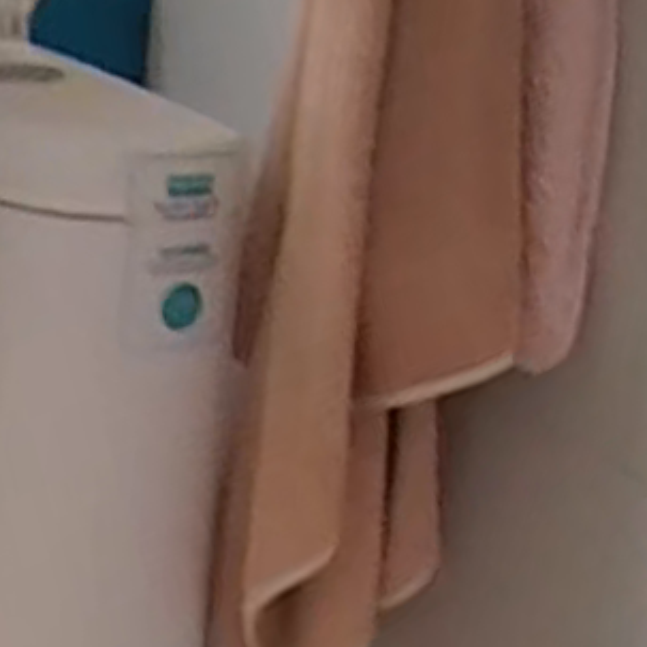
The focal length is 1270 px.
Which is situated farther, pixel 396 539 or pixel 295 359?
pixel 396 539

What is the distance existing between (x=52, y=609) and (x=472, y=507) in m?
0.279

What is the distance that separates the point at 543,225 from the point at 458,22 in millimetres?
123

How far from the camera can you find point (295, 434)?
0.703m

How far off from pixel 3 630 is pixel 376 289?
305 millimetres

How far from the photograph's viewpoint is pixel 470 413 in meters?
0.842

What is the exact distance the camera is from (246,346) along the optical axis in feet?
2.589

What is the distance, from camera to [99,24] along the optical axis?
114.8 cm

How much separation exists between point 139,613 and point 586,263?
13.14 inches

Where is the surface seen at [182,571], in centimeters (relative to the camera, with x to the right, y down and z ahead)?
(-8.4, 14.7, 78.0)

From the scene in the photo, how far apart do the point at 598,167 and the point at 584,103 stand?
37 mm

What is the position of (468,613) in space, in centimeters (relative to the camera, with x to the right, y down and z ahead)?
(10.0, 19.8, 89.3)

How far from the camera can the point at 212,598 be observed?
0.801 metres

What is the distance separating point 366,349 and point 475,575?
0.874ft

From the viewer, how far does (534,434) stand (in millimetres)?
794

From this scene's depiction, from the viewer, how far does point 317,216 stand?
26.52 inches

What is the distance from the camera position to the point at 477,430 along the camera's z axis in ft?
2.757

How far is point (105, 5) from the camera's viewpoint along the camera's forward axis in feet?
3.771

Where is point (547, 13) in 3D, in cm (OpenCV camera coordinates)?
(11.9, -16.4, 66.2)

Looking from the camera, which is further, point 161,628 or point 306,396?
point 161,628

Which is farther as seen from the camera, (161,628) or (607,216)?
(161,628)
